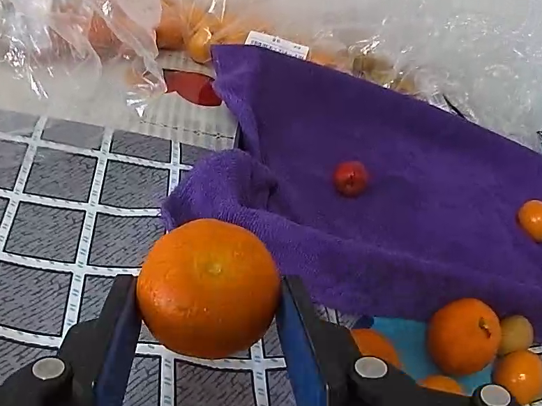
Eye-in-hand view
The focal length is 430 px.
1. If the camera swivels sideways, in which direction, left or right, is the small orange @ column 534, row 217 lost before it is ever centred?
Left
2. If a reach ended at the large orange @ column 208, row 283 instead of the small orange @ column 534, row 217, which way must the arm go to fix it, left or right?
Right
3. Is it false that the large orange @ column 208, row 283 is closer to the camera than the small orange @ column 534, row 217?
No
